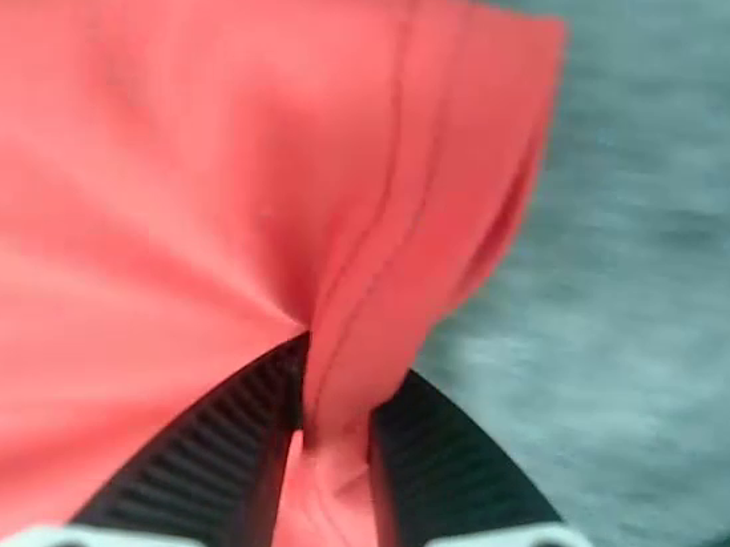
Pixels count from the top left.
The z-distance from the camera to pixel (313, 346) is 4.9 in.
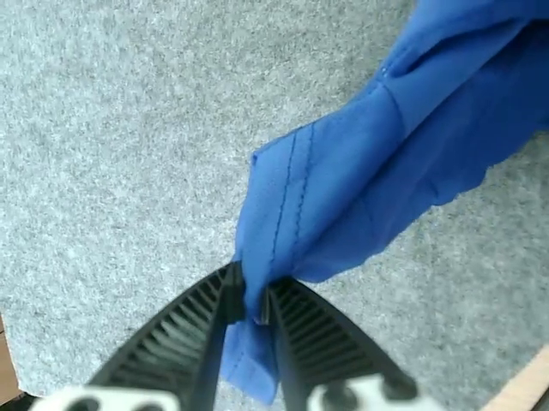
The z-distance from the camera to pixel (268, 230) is 4.6 in.
